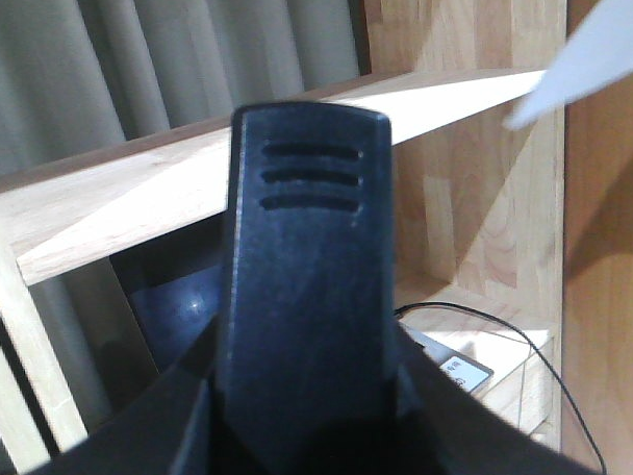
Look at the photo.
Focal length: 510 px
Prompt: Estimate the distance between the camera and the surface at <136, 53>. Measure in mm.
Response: 664 mm

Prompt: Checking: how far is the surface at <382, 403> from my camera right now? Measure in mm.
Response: 92 mm

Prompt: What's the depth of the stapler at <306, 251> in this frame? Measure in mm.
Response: 92 mm

